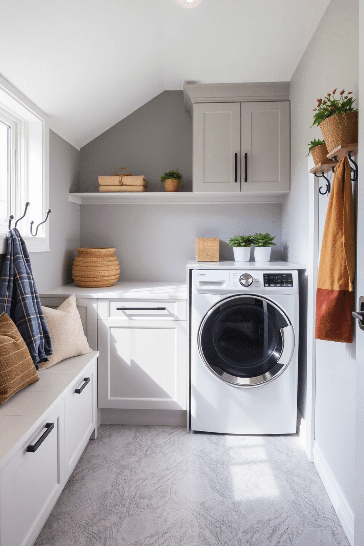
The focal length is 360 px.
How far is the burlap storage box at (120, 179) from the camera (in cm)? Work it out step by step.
Endpoints: (97, 180), (147, 180)
Physical size ≈ 37.1 cm
Size in pixels = 147 − 97 = 50 px
Distance from the camera = focal length × physical size ÷ size in pixels = 360 × 37.1 ÷ 50 = 267.1 cm
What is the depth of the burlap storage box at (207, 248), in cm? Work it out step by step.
Endpoints: (195, 249), (219, 249)
Physical size ≈ 17.7 cm
Size in pixels = 219 − 195 = 24 px
Distance from the camera = focal length × physical size ÷ size in pixels = 360 × 17.7 ÷ 24 = 265.5 cm
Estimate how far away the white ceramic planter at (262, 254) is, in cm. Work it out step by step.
Endpoints: (253, 253), (270, 253)
Physical size ≈ 11.9 cm
Size in pixels = 270 − 253 = 17 px
Distance from the camera = focal length × physical size ÷ size in pixels = 360 × 11.9 ÷ 17 = 252.0 cm
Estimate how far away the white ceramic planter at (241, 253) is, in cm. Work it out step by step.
Endpoints: (233, 253), (250, 253)
Physical size ≈ 11.7 cm
Size in pixels = 250 − 233 = 17 px
Distance from the camera = focal length × physical size ÷ size in pixels = 360 × 11.7 ÷ 17 = 247.8 cm
